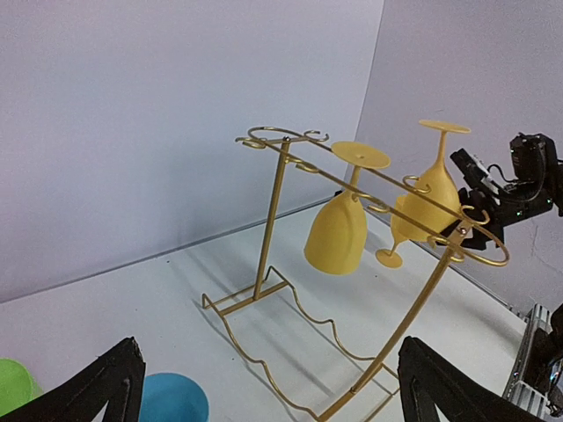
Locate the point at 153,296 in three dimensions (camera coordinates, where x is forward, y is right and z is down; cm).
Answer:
(52.6, -23.0, 17.4)

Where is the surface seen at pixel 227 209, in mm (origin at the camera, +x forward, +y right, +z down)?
(730, -113, 9)

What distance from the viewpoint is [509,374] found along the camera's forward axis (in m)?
0.421

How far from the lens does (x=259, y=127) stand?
63.8cm

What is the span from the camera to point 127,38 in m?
0.395

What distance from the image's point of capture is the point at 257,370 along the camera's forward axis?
430 millimetres

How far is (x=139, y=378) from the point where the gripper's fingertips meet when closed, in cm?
4.9

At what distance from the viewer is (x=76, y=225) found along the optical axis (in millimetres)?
489

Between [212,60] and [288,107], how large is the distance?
0.793 ft

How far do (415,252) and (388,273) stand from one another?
15.1 cm

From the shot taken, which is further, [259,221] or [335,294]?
[259,221]

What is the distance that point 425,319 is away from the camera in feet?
1.829

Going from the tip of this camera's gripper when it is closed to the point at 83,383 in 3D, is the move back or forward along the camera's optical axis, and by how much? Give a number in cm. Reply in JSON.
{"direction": "back", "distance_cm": 3.3}

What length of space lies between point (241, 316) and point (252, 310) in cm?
2.6

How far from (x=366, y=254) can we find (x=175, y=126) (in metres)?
0.541

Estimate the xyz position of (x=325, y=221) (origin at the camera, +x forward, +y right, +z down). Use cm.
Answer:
(39.4, 6.9, 2.1)

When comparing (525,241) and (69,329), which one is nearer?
(69,329)

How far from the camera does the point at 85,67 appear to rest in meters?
0.375

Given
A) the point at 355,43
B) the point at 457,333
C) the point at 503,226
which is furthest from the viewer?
the point at 355,43

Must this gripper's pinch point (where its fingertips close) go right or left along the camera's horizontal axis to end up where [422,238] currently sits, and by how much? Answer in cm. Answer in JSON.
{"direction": "right", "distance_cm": 21.1}

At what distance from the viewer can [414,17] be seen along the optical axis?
659 millimetres

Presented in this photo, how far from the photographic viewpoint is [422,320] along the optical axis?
1.817ft

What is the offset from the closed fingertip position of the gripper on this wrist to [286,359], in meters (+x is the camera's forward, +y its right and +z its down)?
(0.363, 0.022, 0.202)

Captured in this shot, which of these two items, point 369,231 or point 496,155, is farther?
point 369,231

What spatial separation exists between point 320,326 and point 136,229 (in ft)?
1.376

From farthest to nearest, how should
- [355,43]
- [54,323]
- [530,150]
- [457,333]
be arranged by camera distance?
[355,43], [457,333], [54,323], [530,150]
